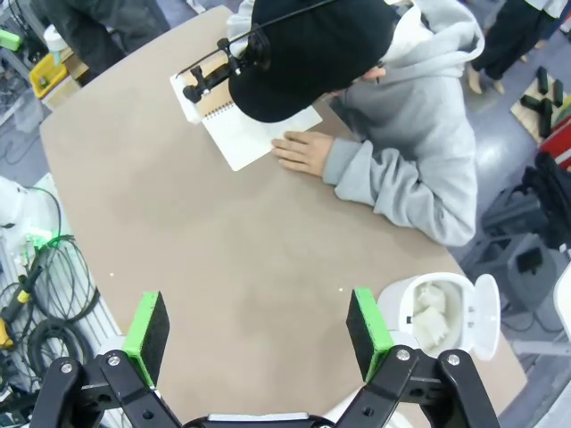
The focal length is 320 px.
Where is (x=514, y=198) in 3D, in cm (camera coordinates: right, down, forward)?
(122.7, -12.4, 143.2)

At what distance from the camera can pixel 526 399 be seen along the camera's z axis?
4.053 feet

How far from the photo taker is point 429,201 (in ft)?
1.663

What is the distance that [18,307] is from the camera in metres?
0.630

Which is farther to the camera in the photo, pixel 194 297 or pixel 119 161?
pixel 119 161

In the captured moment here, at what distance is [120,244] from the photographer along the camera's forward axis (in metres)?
0.580

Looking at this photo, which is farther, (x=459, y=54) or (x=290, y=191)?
(x=290, y=191)

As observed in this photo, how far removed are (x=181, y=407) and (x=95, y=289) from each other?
387 mm

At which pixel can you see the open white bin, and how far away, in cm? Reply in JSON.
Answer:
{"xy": [463, 334], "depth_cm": 41.1}

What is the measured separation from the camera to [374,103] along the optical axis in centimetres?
59.1

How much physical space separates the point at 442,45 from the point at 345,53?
0.242 metres

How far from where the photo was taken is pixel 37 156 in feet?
5.274

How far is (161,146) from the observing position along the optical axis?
629 mm

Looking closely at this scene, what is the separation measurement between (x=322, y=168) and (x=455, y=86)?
28.2cm

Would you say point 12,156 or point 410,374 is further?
point 12,156

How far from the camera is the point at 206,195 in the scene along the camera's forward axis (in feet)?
1.973

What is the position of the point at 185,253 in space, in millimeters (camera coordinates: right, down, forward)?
(-183, 59, 574)

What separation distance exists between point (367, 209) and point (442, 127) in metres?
0.205
